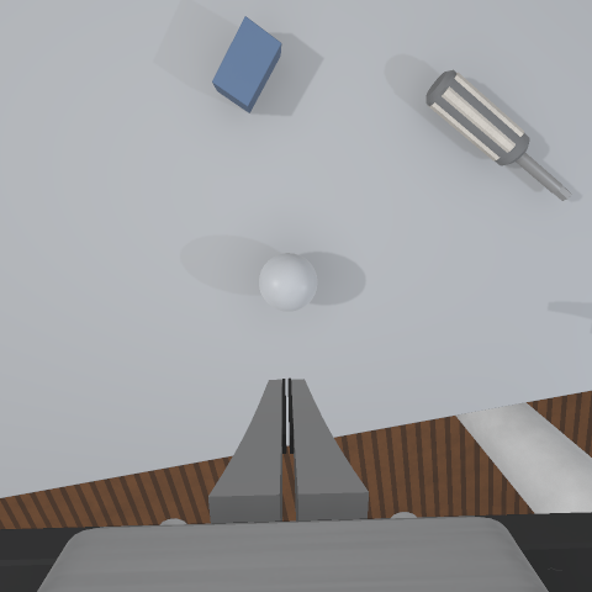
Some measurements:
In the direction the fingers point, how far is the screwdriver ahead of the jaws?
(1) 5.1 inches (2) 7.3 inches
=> (1)
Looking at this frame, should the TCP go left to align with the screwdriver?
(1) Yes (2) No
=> (2)
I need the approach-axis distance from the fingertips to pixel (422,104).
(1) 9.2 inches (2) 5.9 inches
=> (2)
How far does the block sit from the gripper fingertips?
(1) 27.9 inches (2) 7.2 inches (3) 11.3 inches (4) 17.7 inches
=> (2)
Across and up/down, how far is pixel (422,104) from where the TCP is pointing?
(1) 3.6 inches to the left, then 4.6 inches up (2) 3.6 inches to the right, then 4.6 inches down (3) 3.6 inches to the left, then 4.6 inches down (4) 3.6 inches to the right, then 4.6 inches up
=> (4)
